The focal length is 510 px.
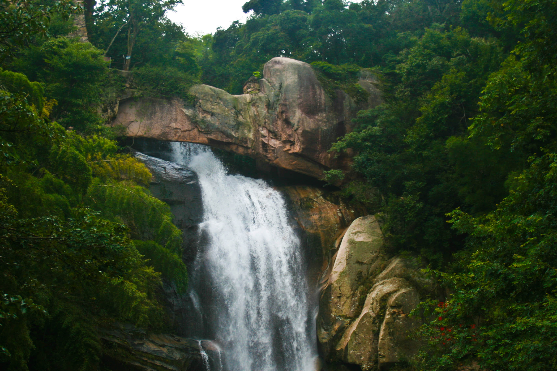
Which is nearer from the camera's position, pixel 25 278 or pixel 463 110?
pixel 25 278

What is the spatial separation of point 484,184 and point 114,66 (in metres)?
20.5

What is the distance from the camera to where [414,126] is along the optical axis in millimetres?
22410

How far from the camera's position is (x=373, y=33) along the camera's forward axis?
104ft

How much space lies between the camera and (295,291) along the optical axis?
20.7 m

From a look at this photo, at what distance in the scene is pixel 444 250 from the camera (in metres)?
19.5

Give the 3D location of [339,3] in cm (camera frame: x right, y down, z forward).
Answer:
(385, -1165, 3278)

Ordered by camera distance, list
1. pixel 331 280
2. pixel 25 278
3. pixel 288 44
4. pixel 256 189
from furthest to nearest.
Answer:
pixel 288 44
pixel 256 189
pixel 331 280
pixel 25 278

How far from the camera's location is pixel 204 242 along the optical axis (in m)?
21.1

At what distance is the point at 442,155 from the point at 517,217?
10.5 metres

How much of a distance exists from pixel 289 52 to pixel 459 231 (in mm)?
20300

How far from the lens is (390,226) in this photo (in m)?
20.1

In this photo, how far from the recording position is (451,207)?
64.1ft

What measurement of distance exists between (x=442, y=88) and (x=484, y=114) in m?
8.49

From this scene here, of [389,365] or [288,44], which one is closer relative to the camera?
[389,365]

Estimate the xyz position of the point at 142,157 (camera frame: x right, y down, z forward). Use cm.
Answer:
(-623, -129, 2298)

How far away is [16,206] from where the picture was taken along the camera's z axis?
34.2ft

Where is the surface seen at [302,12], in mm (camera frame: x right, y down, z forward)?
(1528, -11147, 32870)

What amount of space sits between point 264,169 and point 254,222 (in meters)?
4.65

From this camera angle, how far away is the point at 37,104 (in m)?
13.0

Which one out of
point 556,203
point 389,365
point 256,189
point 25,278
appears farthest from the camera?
point 256,189

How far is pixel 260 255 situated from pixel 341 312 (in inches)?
169

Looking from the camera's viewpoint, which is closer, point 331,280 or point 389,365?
point 389,365
